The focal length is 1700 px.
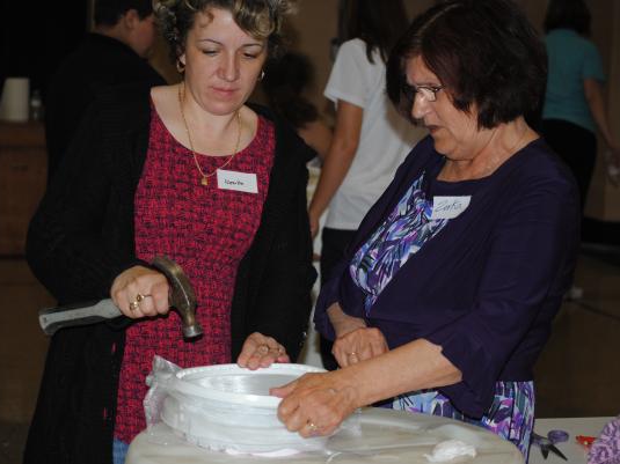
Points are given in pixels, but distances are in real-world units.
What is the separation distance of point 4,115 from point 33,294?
267cm

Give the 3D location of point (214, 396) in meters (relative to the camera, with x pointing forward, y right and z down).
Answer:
(2.54, -0.14, 0.25)

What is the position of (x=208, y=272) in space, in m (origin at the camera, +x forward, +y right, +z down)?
(3.37, -0.20, 0.08)

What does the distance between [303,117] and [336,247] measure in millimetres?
1505

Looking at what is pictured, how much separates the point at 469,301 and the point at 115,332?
2.29 feet

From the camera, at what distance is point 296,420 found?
254cm

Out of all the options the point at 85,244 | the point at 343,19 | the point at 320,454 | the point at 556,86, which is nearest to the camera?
the point at 320,454

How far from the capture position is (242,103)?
3.40 m

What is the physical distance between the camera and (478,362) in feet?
9.17

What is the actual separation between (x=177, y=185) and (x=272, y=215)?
22cm

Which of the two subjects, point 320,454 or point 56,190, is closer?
point 320,454

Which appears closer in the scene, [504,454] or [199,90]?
[504,454]

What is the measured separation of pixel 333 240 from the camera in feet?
19.7

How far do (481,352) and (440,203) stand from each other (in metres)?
0.47

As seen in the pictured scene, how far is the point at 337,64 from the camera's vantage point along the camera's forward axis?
5.95 m

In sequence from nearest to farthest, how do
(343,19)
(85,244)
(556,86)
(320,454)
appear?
1. (320,454)
2. (85,244)
3. (343,19)
4. (556,86)

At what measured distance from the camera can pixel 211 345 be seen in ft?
11.1

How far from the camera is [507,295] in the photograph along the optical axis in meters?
2.80

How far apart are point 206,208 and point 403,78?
18.6 inches

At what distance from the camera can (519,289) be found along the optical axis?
2807mm

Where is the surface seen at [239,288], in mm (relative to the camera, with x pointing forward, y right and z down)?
(3432, -143, 115)

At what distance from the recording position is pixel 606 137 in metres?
10.2

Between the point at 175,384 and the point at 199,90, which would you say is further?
the point at 199,90
